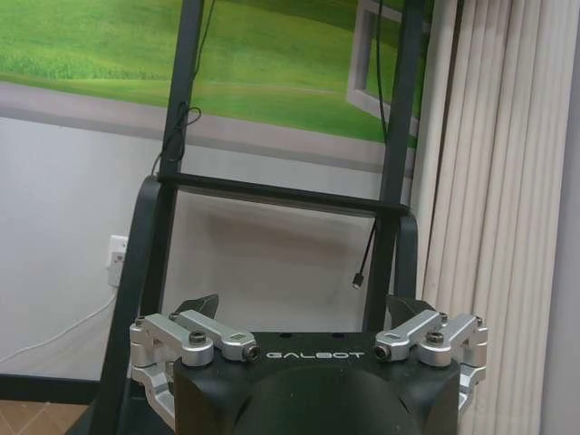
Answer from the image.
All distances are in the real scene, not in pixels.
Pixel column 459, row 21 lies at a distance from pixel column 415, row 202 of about 468 mm.
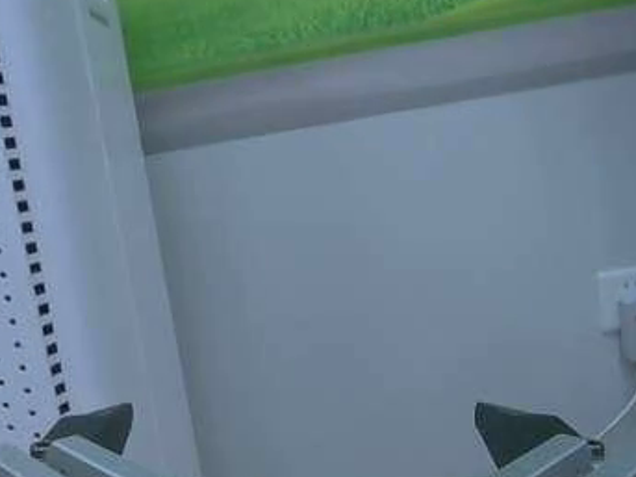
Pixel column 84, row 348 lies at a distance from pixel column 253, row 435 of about 595 mm.
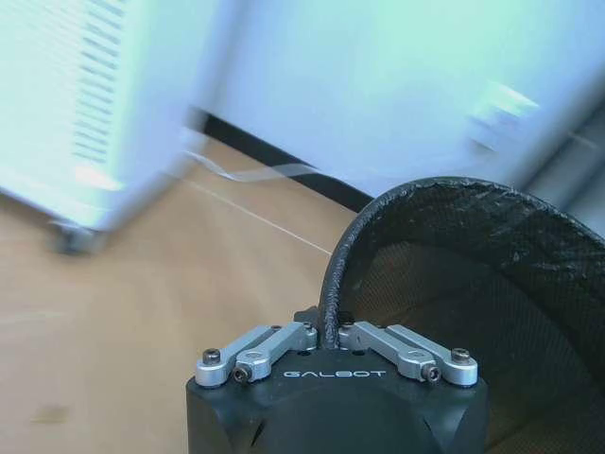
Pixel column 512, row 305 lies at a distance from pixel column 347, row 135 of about 707 mm.
